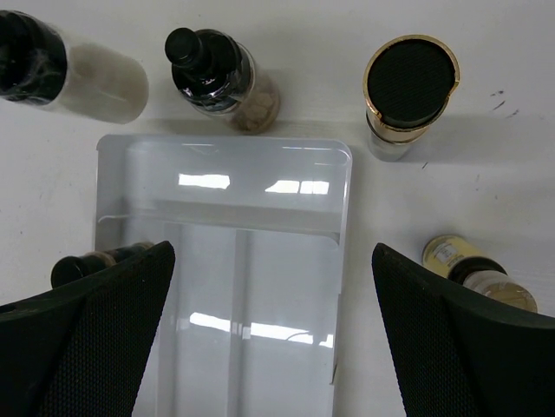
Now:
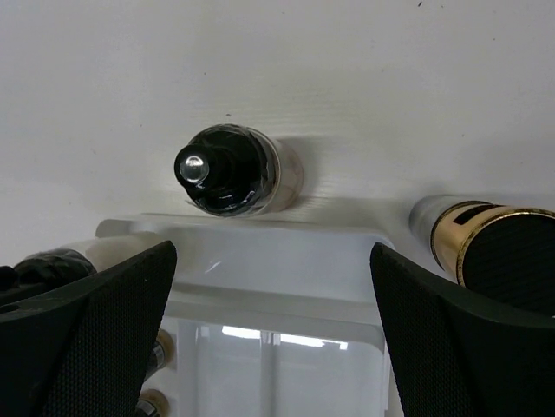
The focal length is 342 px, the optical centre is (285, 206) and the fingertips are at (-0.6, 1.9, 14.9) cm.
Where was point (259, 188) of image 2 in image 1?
[235, 79]
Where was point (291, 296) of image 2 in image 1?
[264, 208]
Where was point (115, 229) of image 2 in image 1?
[115, 145]
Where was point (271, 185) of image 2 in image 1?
[247, 83]
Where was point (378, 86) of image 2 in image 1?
[345, 27]
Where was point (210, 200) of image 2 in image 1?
[192, 89]
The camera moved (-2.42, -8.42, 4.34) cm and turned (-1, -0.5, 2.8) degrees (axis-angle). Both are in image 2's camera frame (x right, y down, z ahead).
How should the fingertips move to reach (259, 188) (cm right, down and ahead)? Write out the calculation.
Same point in image 1: (235, 79)
Lens distortion: small
Corrected for the turn = (235, 79) rotated by (1, 0.5, -2.8) degrees = (231, 75)
Shift in y = 75 − 188 = -113 px
Pixels from centre = 75 − 206 = -131 px
Depth = (focal length × move down − pixels from centre × move ahead) / shift = (342 × (-8.42) − (-131) × 4.34) / (-113) = (-2879.64 − (-568.54)) / (-113) = -2311.1 / (-113) = 20.5 cm
Right of the camera = (x − centre x) × depth / focal length = (259 − 285) × 20.5 / 342 = -1.6 cm
Down from the camera = (y − centre y) × depth / focal length = (188 − 206) × 20.5 / 342 = -1.1 cm
Offset = (right, down, depth) − fingertips = (-1.6, -1.1, 20.5) − (-0.6, 1.9, 14.9) = (-1.0, -3.0, 5.6) cm
Between the fingers? no
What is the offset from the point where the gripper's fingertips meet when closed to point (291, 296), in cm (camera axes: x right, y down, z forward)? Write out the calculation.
Same point in image 1: (264, 208)
Lens distortion: small
Corrected for the turn = (264, 208) rotated by (1, 0.5, -2.8) degrees = (267, 203)
Shift in y = 203 − 296 = -93 px
Pixels from centre = 203 − 206 = -3 px
Depth = (focal length × move down − pixels from centre × move ahead) / shift = (342 × (-8.42) − (-3) × 4.34) / (-93) = (-2879.64 − (-13.02)) / (-93) = -2866.62 / (-93) = 30.8 cm
Right of the camera = (x − centre x) × depth / focal length = (291 − 285) × 30.8 / 342 = 0.5 cm
Down from the camera = (y − centre y) × depth / focal length = (296 − 206) × 30.8 / 342 = 8.1 cm
Offset = (right, down, depth) − fingertips = (0.5, 8.1, 30.8) − (-0.6, 1.9, 14.9) = (1.1, 6.2, 15.9) cm
Between the fingers? no
